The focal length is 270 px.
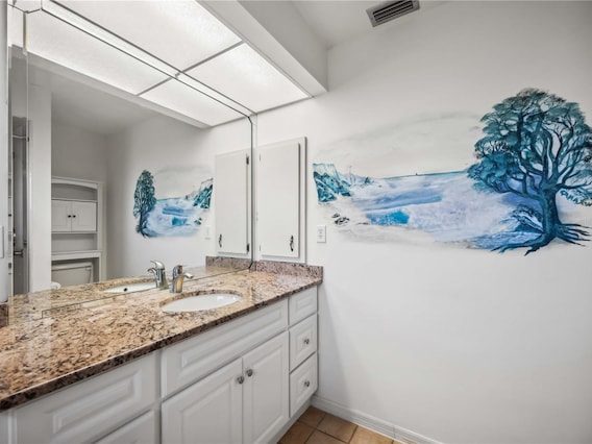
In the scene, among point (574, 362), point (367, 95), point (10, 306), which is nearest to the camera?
point (10, 306)

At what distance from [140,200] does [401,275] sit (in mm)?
1589

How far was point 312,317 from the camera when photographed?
1.88 meters

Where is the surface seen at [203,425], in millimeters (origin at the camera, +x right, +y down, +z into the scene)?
(-369, 809, 1076)

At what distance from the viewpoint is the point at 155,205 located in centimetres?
162

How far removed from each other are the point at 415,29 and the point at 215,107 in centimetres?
141

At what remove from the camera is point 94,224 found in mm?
1292

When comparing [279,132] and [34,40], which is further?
[279,132]

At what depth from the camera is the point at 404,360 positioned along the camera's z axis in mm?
1689

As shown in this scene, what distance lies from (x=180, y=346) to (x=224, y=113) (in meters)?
1.75

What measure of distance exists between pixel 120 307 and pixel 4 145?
772mm

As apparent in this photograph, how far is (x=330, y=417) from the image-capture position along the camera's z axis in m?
1.86

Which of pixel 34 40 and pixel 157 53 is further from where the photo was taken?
pixel 157 53

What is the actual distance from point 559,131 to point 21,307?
2.47 meters

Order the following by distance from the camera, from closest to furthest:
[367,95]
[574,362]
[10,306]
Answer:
[10,306] → [574,362] → [367,95]

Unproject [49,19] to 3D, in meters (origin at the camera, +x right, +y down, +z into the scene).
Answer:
(-1.08, -0.88, 1.15)

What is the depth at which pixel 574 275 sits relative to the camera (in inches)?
52.1

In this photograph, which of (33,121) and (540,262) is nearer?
(33,121)

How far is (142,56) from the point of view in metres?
1.51

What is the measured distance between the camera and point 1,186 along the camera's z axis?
934mm

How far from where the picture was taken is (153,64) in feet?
5.19

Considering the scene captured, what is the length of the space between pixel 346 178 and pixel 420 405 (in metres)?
1.43

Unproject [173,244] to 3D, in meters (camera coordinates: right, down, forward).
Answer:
(-0.80, 0.14, 1.75)
